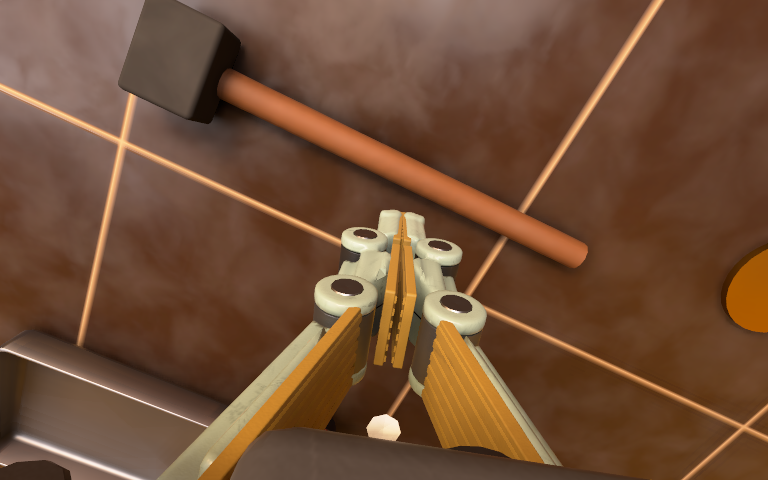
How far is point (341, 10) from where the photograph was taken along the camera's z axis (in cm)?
21.7

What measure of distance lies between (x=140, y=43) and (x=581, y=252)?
271 mm

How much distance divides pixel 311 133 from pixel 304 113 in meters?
0.012

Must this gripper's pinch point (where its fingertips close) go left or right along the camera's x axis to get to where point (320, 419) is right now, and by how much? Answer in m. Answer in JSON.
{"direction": "left", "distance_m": 0.025}

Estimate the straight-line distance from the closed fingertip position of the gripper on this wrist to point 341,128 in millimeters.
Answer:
81

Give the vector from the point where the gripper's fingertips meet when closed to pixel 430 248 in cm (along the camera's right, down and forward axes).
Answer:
(1.3, -0.3, -3.4)

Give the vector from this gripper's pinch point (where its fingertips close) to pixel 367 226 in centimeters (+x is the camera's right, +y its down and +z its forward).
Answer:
(-1.8, -1.6, 5.7)

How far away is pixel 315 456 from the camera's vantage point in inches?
0.87

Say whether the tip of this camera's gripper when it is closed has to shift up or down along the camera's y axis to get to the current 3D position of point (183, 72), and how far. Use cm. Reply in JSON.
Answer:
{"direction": "up", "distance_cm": 9.2}

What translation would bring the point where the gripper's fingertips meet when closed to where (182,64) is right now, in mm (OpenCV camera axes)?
(-110, -96, -7)

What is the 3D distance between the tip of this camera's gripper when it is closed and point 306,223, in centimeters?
8.6

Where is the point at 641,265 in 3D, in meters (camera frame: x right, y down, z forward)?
(0.173, 0.017, 0.262)

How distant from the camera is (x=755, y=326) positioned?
0.883 ft

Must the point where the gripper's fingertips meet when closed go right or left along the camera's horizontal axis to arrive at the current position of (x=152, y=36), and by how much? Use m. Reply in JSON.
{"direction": "left", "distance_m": 0.123}

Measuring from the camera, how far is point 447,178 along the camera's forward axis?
9.26 inches

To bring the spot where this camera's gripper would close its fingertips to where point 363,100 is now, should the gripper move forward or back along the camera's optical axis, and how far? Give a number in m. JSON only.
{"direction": "forward", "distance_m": 0.028}

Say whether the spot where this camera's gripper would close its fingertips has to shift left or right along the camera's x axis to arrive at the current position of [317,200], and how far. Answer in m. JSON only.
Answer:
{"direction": "left", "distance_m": 0.051}

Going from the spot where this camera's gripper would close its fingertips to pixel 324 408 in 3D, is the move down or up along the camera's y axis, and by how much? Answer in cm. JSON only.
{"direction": "down", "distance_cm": 4.1}

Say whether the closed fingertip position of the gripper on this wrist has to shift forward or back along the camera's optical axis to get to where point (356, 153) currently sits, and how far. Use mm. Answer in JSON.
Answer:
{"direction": "forward", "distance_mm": 22}
